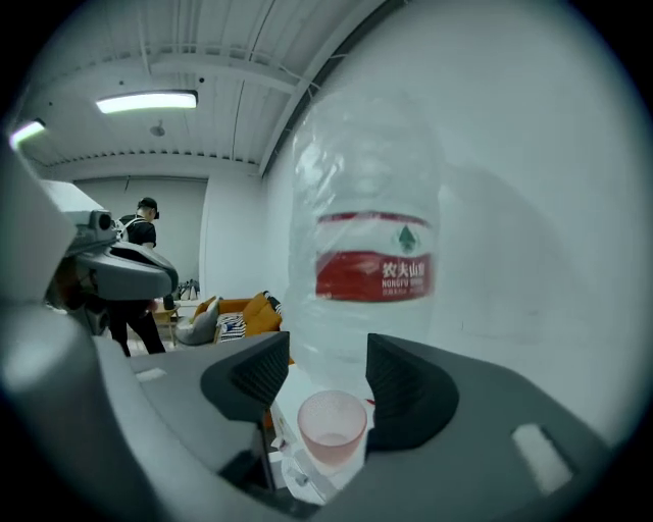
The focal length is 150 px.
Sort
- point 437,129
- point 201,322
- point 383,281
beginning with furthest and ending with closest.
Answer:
1. point 201,322
2. point 437,129
3. point 383,281

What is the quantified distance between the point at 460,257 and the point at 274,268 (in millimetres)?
1808

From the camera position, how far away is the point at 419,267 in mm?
183

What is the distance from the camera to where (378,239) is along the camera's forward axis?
0.561 ft

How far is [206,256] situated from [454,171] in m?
2.995

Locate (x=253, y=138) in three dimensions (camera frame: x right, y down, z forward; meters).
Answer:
(-1.132, -1.805, 1.833)

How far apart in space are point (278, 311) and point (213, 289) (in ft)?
5.485

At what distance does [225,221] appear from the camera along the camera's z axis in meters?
2.322

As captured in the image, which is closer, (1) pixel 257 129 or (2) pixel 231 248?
(1) pixel 257 129

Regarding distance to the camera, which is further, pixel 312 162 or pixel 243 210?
pixel 243 210

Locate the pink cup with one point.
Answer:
[332,427]

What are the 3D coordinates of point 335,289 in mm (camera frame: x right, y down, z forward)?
(7, 37, 181)

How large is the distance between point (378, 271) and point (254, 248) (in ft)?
9.011

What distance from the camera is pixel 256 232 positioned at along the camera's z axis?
8.451 ft

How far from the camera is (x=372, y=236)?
0.562ft

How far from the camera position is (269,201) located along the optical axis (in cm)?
222.7

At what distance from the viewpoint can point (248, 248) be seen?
2498 mm

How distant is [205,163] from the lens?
2.063 metres
